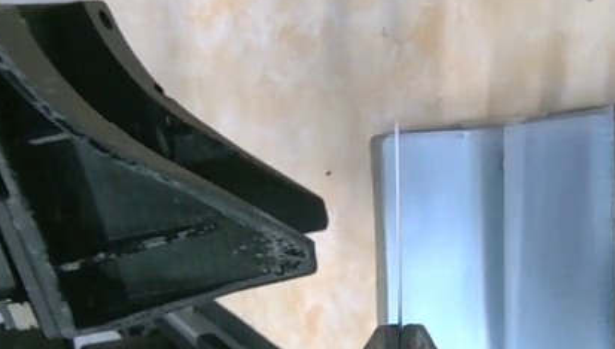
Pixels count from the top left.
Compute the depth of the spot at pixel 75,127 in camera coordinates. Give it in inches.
Approximately 7.8 inches.
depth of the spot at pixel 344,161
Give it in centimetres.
Approximately 31.2 centimetres.
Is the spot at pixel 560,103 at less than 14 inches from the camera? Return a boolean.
True
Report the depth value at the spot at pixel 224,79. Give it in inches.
Approximately 16.9 inches.
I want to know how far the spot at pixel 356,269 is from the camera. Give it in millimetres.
Approximately 307 millimetres.
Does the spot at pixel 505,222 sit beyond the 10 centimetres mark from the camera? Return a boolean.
True
